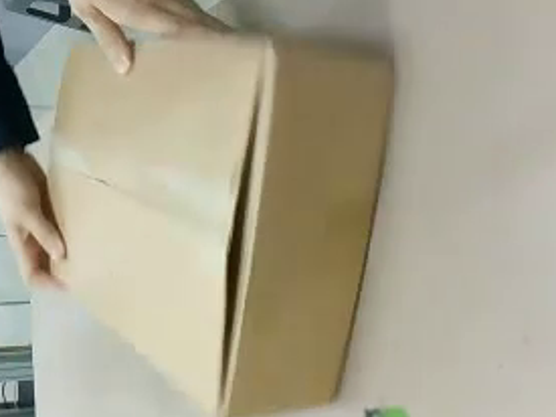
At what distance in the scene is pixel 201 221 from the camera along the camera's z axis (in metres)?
0.49

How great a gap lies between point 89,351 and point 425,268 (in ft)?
1.90

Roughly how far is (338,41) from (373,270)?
0.17m

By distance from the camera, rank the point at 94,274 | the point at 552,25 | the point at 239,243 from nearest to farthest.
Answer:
the point at 552,25, the point at 239,243, the point at 94,274

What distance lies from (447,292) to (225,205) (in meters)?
0.15

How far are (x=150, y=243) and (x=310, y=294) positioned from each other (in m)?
0.14

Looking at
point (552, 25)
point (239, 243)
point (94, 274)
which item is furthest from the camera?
point (94, 274)

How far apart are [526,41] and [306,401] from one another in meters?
0.29

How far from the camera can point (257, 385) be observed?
1.615ft

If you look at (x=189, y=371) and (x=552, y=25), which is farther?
(x=189, y=371)

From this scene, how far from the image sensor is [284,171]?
45.7cm

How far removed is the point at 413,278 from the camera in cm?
48.2

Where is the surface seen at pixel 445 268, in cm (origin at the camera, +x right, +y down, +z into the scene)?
(10.8, 3.7, 46.1)

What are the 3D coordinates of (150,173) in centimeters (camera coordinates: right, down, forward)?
(-9.7, -2.7, 55.5)

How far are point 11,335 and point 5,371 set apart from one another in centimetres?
150.6

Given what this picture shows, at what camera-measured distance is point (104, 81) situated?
635 mm

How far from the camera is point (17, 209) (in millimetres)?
712

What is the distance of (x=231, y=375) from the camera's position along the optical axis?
1.568 ft

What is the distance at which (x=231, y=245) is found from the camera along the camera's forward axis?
1.535 ft

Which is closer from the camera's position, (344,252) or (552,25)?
(552,25)

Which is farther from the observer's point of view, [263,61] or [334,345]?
[334,345]

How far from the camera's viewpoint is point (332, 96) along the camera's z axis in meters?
0.47

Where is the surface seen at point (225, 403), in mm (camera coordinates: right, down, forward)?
(-33, 133, 484)
